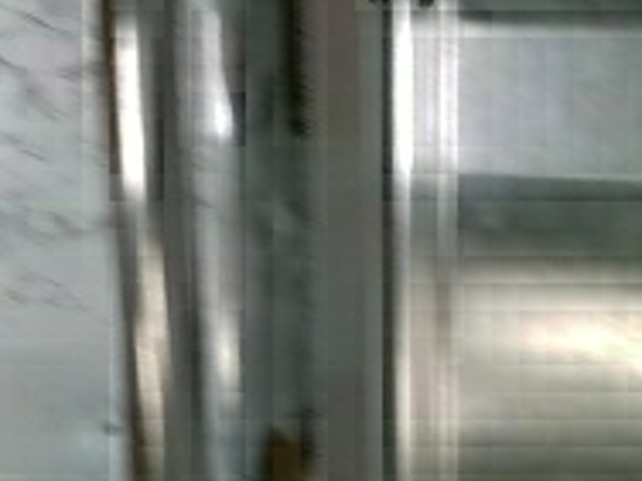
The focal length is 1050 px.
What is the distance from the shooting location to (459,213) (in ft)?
0.823

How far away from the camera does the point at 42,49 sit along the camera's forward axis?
41.9cm

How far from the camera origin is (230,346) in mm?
413

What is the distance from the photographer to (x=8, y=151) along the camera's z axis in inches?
16.82

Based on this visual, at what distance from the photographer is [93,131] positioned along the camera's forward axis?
43.1 centimetres

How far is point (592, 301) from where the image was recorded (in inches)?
10.23

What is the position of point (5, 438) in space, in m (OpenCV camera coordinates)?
(-0.138, 0.087, 0.459)

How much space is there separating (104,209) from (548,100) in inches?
9.59

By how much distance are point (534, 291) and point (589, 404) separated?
3.2cm

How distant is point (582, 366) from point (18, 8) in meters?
0.267

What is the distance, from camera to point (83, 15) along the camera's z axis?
1.373ft

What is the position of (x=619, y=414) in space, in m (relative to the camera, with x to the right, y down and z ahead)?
(0.072, 0.042, 0.268)

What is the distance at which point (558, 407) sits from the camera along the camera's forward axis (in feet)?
0.874

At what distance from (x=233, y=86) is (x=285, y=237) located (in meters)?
0.061

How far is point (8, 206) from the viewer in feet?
1.421

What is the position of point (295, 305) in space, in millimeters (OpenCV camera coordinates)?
(-10, 25, 412)

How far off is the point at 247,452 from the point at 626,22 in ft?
0.801
